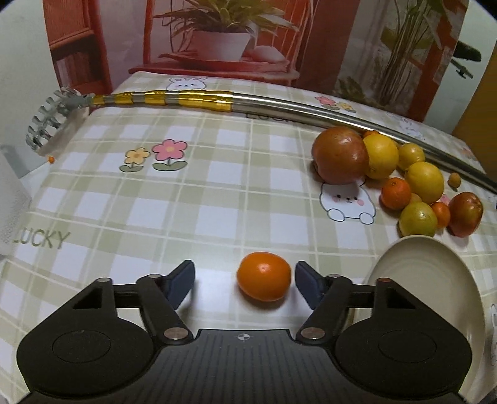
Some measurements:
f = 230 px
Input: To approach the orange @ 263,274 from the side facing the yellow fruit @ 425,178, do I come in from the left or right, in the camera view?
Output: Right
Input: Seen from the camera, in which direction would pushing the yellow fruit @ 425,178 sideways first bring it nearer to the orange @ 263,274: left or right?
Output: Left
Input: Comparing closeness to the camera, which of these claims is a mistake: the yellow fruit @ 425,178 is nearer or the orange @ 263,274 is nearer?
Output: The yellow fruit is nearer
Input: Cutting the print down the middle and keeping only the right piece, would you still have most of the beige plate @ 421,264?
Output: Yes
Input: If both were the same real size, which would look bigger in the photo: the orange @ 263,274 or the yellow fruit @ 425,178?
Output: The orange
